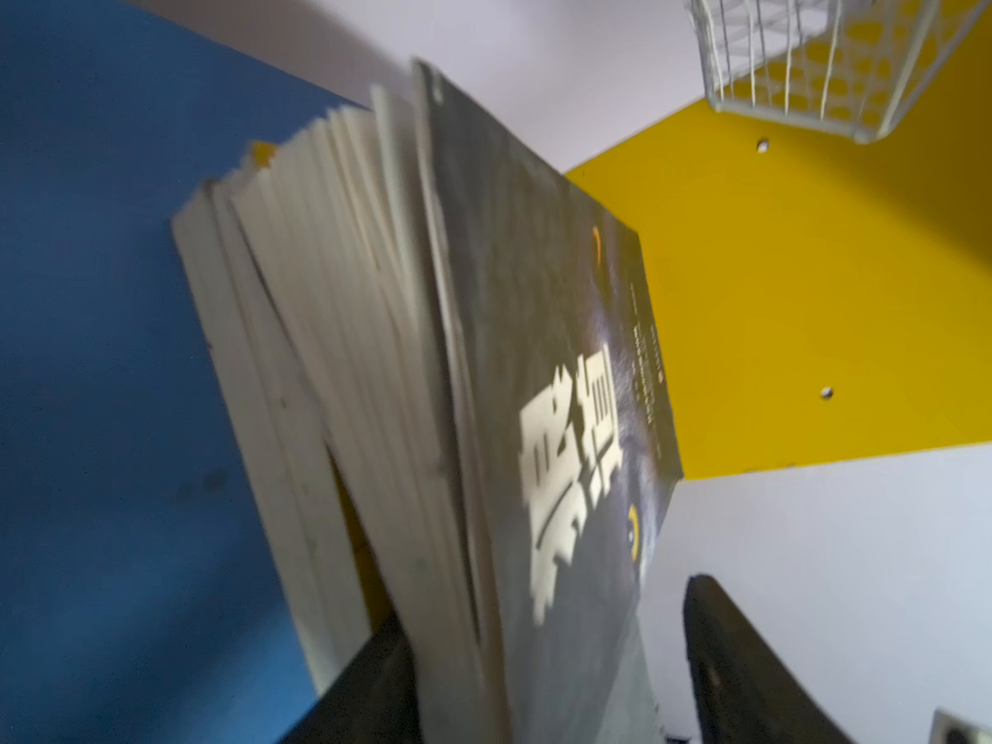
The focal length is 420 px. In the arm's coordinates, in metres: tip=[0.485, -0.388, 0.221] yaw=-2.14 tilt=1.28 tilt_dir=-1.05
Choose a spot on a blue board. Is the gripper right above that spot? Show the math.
Blue board: pixel (124, 633)
Spot straight below the gripper: (552, 608)
Gap right in the image: about -0.057 m
Gap up in the image: about -0.004 m
Image right, in the arm's axes = (cos(yaw), sin(yaw)) = (cos(-2.14), sin(-2.14)) = (-0.539, -0.842)
Image up, in the arm's axes = (-sin(yaw), cos(yaw)) = (0.842, -0.539)
Move = gap right * image right + gap up * image up = -0.057 * (-0.539, -0.842) + (-0.004) * (0.842, -0.539) = (0.027, 0.050) m
New position = tip + move = (0.485, -0.388) + (0.027, 0.050) = (0.512, -0.338) m
Length of the move = sqrt(0.027^2 + 0.050^2) = 0.057 m
Lined up (within 0.02 m)? 0.057 >= 0.02, so no
